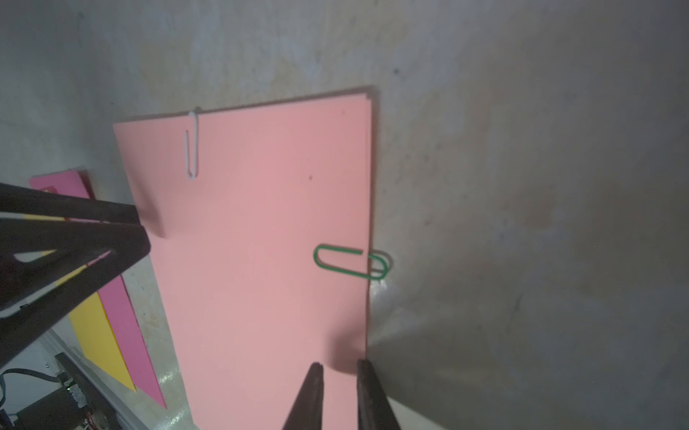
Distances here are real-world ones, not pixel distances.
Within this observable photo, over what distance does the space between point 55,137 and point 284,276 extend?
21.4 cm

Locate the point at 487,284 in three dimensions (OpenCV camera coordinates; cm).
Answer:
(3.7, 1.7, 6.3)

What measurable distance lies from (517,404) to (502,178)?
5.9 centimetres

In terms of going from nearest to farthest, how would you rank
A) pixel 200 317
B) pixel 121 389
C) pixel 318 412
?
1. pixel 318 412
2. pixel 200 317
3. pixel 121 389

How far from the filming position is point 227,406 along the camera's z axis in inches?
5.92

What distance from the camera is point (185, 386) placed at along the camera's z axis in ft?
0.577

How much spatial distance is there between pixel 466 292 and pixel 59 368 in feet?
2.043

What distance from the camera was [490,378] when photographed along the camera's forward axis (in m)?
0.068

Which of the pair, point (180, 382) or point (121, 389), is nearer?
point (180, 382)

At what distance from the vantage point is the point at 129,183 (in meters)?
0.140

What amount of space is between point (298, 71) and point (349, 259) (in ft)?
0.182

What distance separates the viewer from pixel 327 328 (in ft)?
0.300

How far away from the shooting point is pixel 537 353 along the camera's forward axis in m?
0.061

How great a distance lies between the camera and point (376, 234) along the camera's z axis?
2.92 inches

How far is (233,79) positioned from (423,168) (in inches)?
2.80

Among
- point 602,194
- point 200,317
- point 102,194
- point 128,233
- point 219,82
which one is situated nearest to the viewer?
point 602,194

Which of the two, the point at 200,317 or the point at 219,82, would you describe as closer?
the point at 219,82

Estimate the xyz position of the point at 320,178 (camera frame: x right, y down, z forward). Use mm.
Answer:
(-8, -10, 78)

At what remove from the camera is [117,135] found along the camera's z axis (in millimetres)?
132

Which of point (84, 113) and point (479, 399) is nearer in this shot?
point (479, 399)

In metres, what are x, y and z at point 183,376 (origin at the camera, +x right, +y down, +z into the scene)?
(-0.118, 0.111, 0.173)

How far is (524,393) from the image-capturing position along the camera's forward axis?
64 millimetres

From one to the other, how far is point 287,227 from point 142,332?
19.5 centimetres
